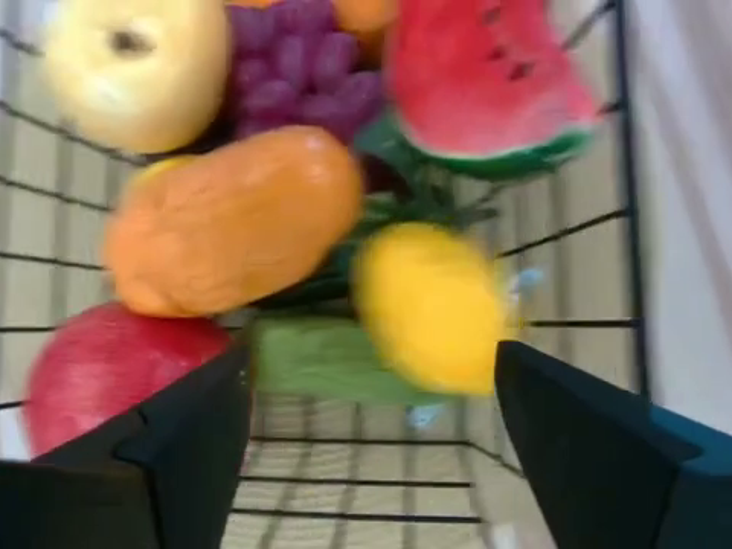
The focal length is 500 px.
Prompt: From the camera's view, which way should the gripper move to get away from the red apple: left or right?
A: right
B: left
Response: A: right

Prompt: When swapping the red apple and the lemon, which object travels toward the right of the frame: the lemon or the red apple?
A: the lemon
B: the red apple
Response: B: the red apple

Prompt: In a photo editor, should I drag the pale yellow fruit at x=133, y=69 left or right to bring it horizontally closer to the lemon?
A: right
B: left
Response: A: right

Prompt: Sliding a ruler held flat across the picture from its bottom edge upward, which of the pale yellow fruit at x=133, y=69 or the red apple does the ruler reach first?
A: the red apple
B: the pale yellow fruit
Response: A: the red apple

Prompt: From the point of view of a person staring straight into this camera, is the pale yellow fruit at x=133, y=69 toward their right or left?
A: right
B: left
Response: A: right

